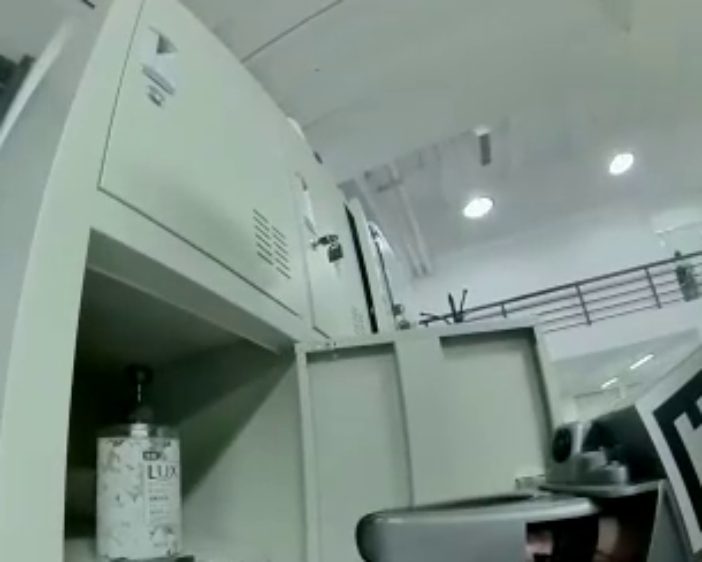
**Question:** From where the camera stands, is the spot at (x=364, y=300) or the spot at (x=468, y=279) closer?
**Answer:** The spot at (x=364, y=300).

**Question:** Which lies at the greater depth: the spot at (x=489, y=392) or the spot at (x=486, y=242)?
**Answer:** The spot at (x=486, y=242).

**Question:** need distance the spot at (x=486, y=242) to the spot at (x=468, y=279)
In cm, please.
**Answer:** Approximately 67.8 centimeters.

**Question:** Estimate the camera's range to the spot at (x=268, y=374). In cm, please.
**Answer:** Approximately 37.2 centimeters.

**Question:** distance from camera to the spot at (x=171, y=79), in cm?
**Answer:** Approximately 30.1 centimeters.

